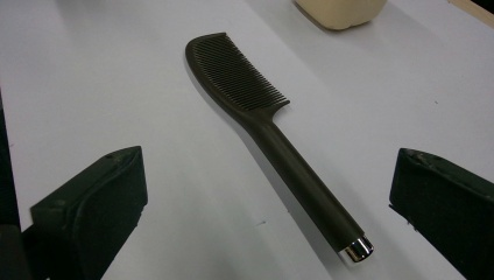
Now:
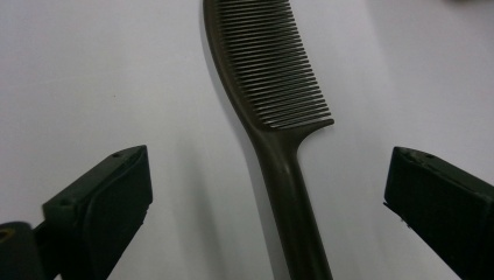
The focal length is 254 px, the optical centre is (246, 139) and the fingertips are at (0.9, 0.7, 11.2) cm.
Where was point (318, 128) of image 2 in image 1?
[282, 106]
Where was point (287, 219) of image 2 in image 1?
[280, 157]
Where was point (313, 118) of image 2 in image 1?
[276, 101]
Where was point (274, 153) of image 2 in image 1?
[256, 121]
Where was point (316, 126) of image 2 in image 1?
[280, 105]
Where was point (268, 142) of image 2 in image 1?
[250, 116]
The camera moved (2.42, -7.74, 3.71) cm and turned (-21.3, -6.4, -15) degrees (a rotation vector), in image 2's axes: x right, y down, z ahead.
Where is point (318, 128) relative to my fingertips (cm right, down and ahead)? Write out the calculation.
Match in image 1: (282, 106)
Lens distortion: small
Without the rotation = (282, 106) rotated by (21.3, 6.4, 15) degrees = (340, 16)
Parallax in y = 16 − 128 = -112 px
Pixels from centre = 16 − 139 = -123 px
Depth = (focal length × move down − pixels from centre × move ahead) / parallax = (254 × (-7.74) − (-123) × 3.71) / (-112) = (-1965.96 − (-456.33)) / (-112) = -1509.63 / (-112) = 13.5 cm
Right of the camera = (x − centre x) × depth / focal length = (318 − 246) × 13.5 / 254 = 3.8 cm
Down from the camera = (y − centre y) × depth / focal length = (128 − 139) × 13.5 / 254 = -0.6 cm
From the fingertips = (right, down, depth) − fingertips = (3.8, -0.6, 13.5) − (0.9, 0.7, 11.2) = (2.9, -1.3, 2.3) cm
Is that point where the fingertips would close? no
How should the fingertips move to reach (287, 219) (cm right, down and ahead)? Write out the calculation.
Match in image 1: (280, 157)
Lens distortion: small
Without the rotation = (280, 157) rotated by (21.3, 6.4, 15) degrees = (318, 73)
Parallax in y = 73 − 219 = -146 px
Pixels from centre = 73 − 139 = -66 px
Depth = (focal length × move down − pixels from centre × move ahead) / parallax = (254 × (-7.74) − (-66) × 3.71) / (-146) = (-1965.96 − (-244.86)) / (-146) = -1721.1 / (-146) = 11.8 cm
Right of the camera = (x − centre x) × depth / focal length = (287 − 246) × 11.8 / 254 = 1.9 cm
Down from the camera = (y − centre y) × depth / focal length = (219 − 139) × 11.8 / 254 = 3.7 cm
From the fingertips = (right, down, depth) − fingertips = (1.9, 3.7, 11.8) − (0.9, 0.7, 11.2) = (1.0, 3.0, 0.6) cm
Is that point where the fingertips would close? no
